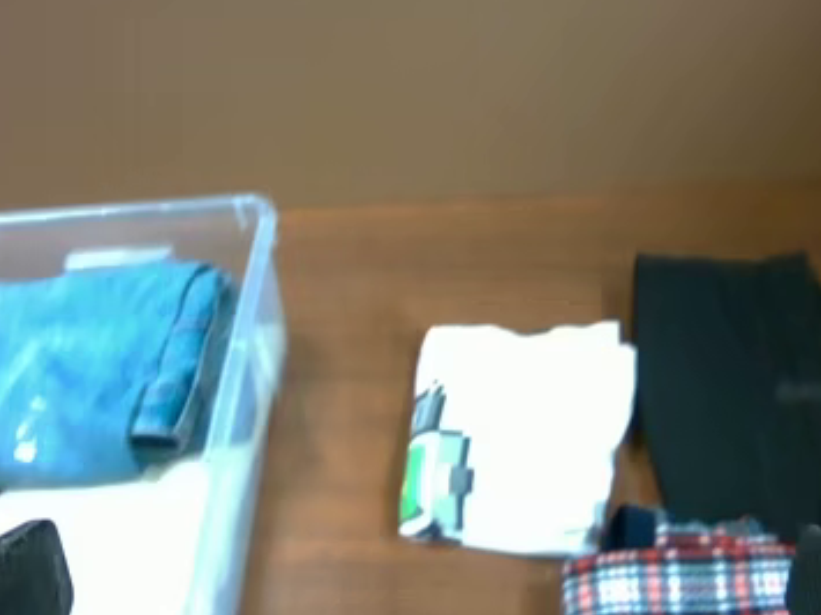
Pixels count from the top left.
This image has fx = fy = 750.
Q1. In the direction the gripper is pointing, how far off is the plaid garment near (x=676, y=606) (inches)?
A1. 9.2 inches

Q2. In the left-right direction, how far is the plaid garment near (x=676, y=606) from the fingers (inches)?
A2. right 5.0 inches

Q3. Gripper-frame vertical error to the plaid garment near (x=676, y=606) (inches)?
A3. down 10.5 inches

